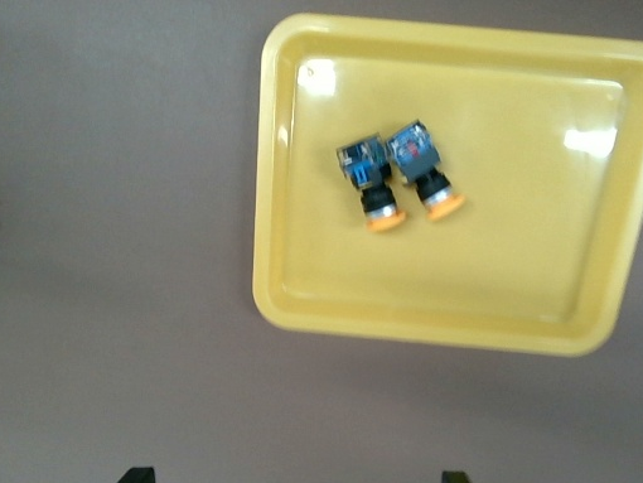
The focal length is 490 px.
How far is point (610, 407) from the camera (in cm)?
48.7
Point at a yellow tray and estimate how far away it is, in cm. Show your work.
Position in the image: (546, 122)
Edge pixels: (446, 343), (472, 28)
Apparent span = √((472 − 446)² + (343 − 28)²) = 316 px
Actual span ≈ 26.6 cm
Distance from the camera = focal length × actual span ÷ apparent span = 490 × 26.6 ÷ 316 = 41.2 cm
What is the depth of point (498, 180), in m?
0.439
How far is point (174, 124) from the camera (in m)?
0.437
